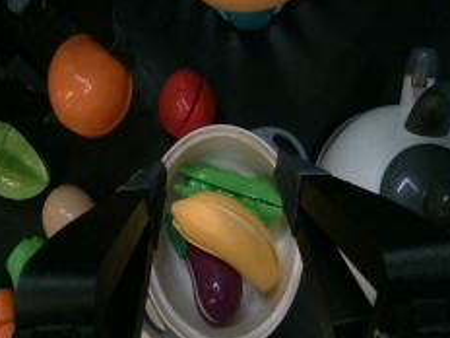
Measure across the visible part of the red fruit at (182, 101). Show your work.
Physical span ~ 4.7 cm
Edges: (159, 113), (210, 89)
Apparent span = sqrt((210 - 159)**2 + (113 - 89)**2) = 56 px
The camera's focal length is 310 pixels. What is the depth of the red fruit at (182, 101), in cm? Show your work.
Distance from the camera = focal length * physical span / apparent span = 310 * 4.7 / 56 = 26.0 cm
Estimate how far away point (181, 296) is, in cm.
23.7
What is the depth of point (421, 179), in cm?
18.5
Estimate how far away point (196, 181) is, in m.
0.252
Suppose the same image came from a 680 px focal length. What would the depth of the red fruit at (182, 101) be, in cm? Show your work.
Distance from the camera = focal length * physical span / apparent span = 680 * 4.7 / 56 = 57.1 cm
